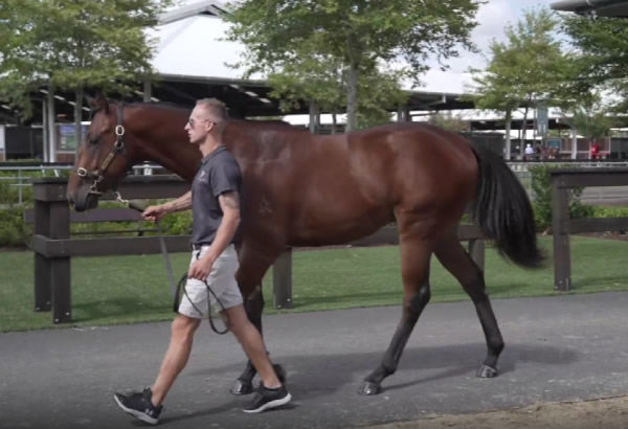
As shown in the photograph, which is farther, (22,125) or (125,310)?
(22,125)

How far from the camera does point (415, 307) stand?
6.16 m

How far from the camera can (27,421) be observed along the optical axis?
5.21 metres

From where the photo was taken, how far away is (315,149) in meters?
6.06

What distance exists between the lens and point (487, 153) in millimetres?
6594

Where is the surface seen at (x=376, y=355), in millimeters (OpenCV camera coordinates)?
(476, 1076, 7035)

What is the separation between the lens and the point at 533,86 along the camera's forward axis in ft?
142

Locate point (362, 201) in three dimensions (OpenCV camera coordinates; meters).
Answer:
(0.32, -0.09, 6.07)

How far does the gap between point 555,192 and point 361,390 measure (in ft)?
16.1

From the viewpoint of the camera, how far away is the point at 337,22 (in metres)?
28.1

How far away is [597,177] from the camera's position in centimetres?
1012

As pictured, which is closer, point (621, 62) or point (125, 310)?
point (125, 310)

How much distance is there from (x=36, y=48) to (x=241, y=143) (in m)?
28.9

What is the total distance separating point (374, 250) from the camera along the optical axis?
14.5m

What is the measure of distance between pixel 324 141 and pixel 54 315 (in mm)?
3339

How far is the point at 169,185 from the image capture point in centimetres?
862

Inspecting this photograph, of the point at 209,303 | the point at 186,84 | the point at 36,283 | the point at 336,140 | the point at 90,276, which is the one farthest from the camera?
the point at 186,84

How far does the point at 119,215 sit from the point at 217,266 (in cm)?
409

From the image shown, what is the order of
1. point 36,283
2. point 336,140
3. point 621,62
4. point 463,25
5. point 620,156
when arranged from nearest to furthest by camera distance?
point 336,140
point 36,283
point 621,62
point 463,25
point 620,156

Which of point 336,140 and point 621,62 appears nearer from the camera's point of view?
point 336,140

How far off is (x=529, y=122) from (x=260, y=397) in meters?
60.7

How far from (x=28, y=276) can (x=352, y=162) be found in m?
6.53

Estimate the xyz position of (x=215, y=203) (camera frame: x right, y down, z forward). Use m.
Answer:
(-0.56, -0.06, 5.18)
